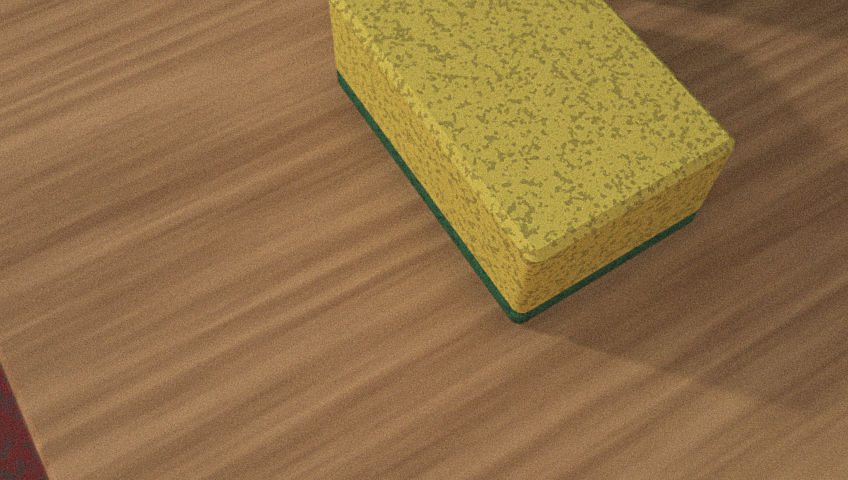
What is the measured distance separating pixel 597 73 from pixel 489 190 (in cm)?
4.2

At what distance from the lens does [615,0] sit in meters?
0.28

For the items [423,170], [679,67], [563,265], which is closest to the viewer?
[563,265]

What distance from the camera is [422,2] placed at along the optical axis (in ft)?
0.76

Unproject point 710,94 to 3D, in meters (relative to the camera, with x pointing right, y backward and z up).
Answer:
(0.083, -0.268, 0.042)

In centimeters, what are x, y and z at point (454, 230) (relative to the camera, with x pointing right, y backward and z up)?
(0.8, -24.0, 0.2)

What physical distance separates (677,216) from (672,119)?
2.9 cm

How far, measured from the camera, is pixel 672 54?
0.27m

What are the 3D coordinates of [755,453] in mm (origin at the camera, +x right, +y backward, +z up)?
(78, -220, -50)

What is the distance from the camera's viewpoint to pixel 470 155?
0.694 ft

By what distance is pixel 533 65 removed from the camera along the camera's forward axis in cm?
22.3

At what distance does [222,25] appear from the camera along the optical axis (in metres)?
0.28

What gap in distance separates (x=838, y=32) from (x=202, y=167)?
19.1 cm

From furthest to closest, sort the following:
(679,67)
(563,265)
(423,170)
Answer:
(679,67) > (423,170) > (563,265)

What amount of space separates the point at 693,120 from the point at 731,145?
10 millimetres

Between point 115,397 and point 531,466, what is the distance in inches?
3.97

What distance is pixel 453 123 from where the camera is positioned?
0.21 meters

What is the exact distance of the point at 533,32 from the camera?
228 mm

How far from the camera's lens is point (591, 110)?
218 millimetres

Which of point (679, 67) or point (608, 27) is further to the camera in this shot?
point (679, 67)

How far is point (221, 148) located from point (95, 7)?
0.07 m

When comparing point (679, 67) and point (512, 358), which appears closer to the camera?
point (512, 358)
